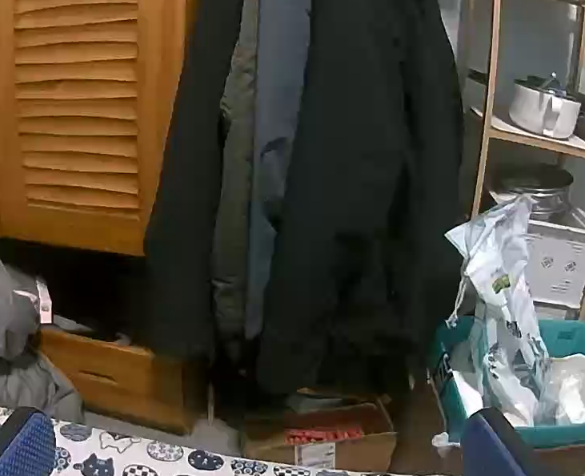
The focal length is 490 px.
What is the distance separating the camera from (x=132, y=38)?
674mm

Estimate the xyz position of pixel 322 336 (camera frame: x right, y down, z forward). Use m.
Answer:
(0.044, 0.144, 0.714)

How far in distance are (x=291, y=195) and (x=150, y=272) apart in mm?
265

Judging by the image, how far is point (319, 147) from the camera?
62.8 cm

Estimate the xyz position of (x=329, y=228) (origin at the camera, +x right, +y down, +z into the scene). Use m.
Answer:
(0.047, -0.012, 0.629)

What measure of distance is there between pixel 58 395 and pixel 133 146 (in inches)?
21.53

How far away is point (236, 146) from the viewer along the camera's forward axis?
64.7cm

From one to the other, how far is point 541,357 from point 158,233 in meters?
0.659

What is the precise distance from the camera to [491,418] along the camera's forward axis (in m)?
0.099

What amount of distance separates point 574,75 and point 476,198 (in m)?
0.493

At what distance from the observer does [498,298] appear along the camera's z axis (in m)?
0.652

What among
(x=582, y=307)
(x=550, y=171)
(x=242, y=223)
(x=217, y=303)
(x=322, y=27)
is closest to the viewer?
(x=322, y=27)

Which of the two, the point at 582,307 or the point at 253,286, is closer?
the point at 253,286

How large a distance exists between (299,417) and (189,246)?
42.7 cm

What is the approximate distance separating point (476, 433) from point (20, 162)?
877mm

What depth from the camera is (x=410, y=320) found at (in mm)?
750

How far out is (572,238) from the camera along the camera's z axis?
2.724 ft

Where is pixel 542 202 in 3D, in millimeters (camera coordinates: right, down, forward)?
(528, -81, 940)

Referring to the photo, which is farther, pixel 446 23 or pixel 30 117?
pixel 446 23

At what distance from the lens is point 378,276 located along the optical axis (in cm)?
77.1

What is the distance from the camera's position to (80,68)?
702mm

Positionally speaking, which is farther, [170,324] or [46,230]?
[46,230]

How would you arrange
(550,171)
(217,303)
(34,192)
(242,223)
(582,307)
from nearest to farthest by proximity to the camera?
(242,223) < (217,303) < (34,192) < (582,307) < (550,171)
